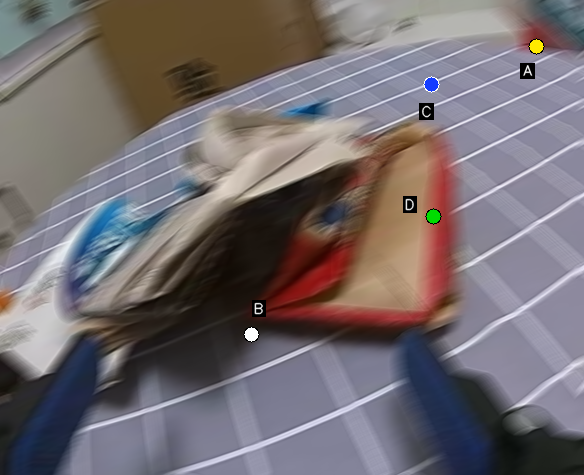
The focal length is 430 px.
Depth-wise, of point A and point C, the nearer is point C.
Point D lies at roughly 6.5 inches from the camera.
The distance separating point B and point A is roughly 57.4 inches.
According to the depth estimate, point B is 7.5 inches from the camera.
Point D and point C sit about 7.7 inches from each other.
